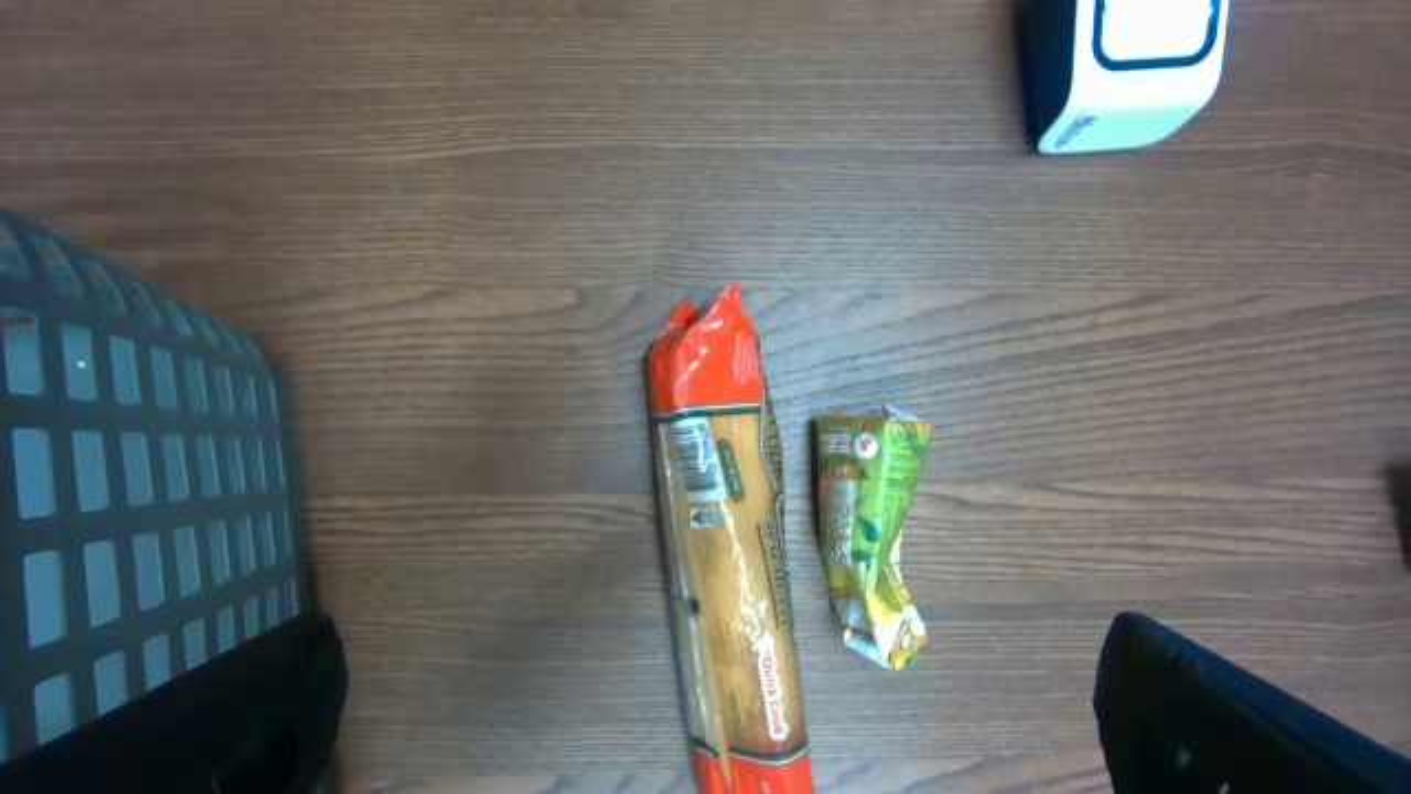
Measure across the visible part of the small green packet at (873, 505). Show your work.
Real span ≈ 13.0 cm
Edge pixels: (873, 415), (873, 660)
Span in the image = 660 − 415 = 245 px
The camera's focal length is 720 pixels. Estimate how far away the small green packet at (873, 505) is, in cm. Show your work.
Distance from the camera = focal length × real span / span in the image = 720 × 13.0 / 245 = 38.2 cm
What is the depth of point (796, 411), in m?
0.43
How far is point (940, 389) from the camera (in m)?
0.44
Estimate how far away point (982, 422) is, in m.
0.44
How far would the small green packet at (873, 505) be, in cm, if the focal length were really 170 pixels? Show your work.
Distance from the camera = focal length × real span / span in the image = 170 × 13.0 / 245 = 9.0 cm
